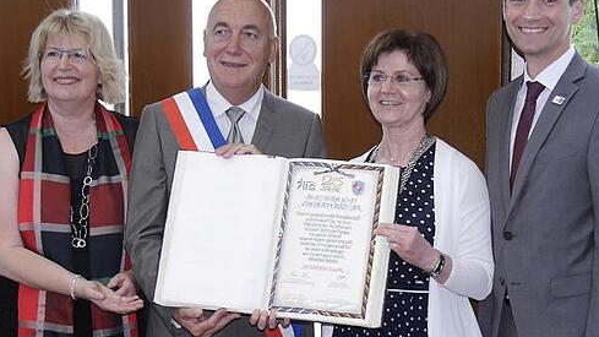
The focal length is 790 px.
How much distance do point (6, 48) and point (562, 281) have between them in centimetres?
245

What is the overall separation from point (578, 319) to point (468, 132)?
1.17 meters

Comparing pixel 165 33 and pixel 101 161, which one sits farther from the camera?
pixel 165 33

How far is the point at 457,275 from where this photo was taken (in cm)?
203

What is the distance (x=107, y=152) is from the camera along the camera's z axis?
2410 mm

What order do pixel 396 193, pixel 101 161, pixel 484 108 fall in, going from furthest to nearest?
pixel 484 108, pixel 101 161, pixel 396 193

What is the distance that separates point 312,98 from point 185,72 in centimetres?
54

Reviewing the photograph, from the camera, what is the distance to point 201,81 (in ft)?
10.7

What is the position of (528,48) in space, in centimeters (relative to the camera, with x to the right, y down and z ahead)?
(61, -32, 212)

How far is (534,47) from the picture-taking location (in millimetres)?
2107

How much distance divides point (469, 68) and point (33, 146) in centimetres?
159

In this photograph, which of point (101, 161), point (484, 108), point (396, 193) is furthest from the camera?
point (484, 108)

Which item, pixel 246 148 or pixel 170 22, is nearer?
pixel 246 148

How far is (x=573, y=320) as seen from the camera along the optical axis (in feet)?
6.51

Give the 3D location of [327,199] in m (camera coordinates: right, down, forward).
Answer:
(0.07, 0.08, 2.04)

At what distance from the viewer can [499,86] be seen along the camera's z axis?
2966 millimetres

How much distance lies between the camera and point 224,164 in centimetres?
212

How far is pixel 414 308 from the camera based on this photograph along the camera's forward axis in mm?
2109

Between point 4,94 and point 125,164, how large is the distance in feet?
4.04

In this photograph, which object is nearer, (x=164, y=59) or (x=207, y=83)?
(x=207, y=83)

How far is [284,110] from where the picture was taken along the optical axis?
2.34 m

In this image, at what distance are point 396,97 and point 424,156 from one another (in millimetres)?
183

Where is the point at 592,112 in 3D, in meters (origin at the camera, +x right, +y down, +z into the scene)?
(0.73, -0.14, 1.97)
